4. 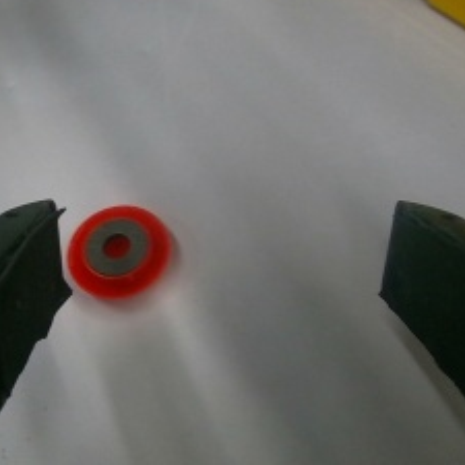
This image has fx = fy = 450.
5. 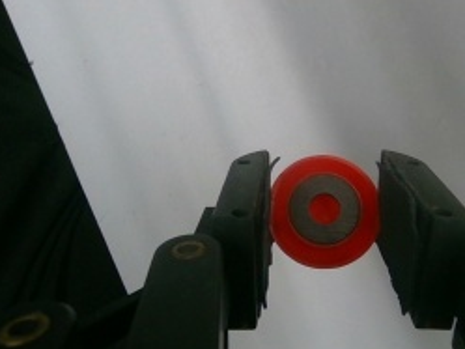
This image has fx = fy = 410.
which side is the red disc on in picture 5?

right

